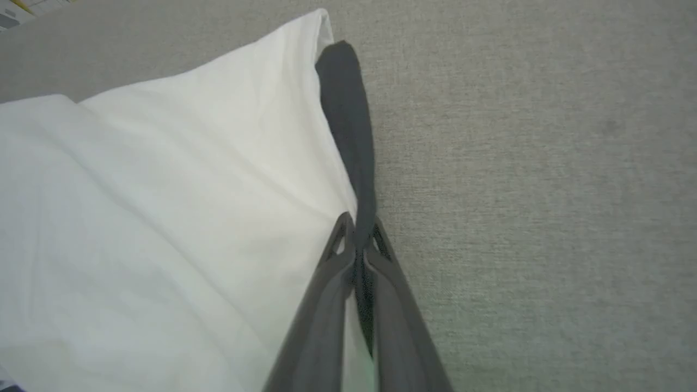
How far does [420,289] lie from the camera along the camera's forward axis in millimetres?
124

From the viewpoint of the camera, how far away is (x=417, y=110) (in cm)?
14.3

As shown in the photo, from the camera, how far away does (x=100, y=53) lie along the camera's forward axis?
21.5 cm

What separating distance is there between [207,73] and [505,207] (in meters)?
0.194

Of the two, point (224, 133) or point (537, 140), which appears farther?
point (224, 133)

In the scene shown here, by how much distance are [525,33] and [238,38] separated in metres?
0.182

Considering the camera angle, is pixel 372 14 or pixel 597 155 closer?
pixel 597 155

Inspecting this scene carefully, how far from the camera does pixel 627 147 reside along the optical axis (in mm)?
119

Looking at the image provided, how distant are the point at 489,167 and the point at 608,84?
0.078 metres

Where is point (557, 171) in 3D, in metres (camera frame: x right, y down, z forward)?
(0.098, -0.011, 0.122)

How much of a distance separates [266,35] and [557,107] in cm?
18.0

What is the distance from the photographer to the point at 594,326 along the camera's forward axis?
0.349 ft

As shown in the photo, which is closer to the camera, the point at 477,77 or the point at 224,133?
the point at 477,77

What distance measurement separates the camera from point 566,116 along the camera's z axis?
129mm

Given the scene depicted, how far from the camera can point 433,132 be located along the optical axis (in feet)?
0.453

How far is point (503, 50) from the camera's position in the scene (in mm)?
147

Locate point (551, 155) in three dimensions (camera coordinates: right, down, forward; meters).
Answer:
(0.097, -0.018, 0.124)

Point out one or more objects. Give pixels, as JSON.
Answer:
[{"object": "black sleeve", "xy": [346, 108]}]
